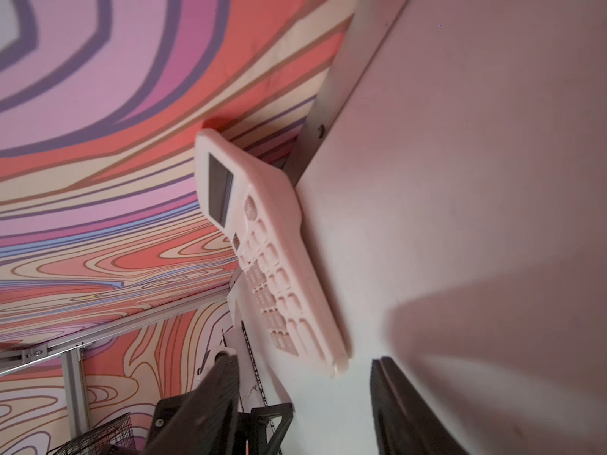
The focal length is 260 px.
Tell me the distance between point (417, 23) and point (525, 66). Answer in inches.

1.2 inches

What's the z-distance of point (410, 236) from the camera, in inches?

3.2 inches

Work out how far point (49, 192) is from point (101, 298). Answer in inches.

14.8 inches

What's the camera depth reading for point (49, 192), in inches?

6.4 inches

